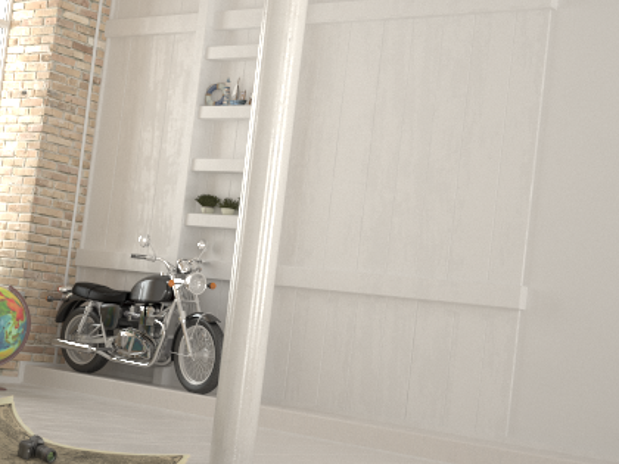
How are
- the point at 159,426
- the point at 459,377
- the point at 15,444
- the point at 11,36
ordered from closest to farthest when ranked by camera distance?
the point at 15,444
the point at 159,426
the point at 459,377
the point at 11,36

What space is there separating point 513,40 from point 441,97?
28.0 inches

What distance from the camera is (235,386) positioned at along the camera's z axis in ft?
22.9

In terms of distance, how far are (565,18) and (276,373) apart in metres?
3.66

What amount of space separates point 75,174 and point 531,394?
4981 mm

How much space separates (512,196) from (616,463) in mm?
2084

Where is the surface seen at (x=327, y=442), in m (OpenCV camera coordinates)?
(0.13, 1.57, 9.87)

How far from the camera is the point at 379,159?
10673 mm

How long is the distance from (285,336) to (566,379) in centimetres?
248

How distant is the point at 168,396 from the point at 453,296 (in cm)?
256

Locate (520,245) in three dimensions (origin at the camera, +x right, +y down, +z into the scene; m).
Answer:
(1.54, 0.10, 9.86)

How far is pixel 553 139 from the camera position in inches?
387

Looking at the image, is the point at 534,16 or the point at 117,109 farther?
the point at 117,109

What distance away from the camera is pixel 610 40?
9687 mm

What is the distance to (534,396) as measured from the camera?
9.67 metres

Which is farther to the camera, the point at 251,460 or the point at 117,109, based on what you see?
the point at 117,109

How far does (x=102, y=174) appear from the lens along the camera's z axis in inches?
491

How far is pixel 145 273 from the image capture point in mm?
11985

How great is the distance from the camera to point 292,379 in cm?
1088

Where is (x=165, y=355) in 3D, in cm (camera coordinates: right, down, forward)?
(-125, 107, 1133)

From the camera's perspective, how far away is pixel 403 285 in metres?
10.3

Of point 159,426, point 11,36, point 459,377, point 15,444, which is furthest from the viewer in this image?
point 11,36
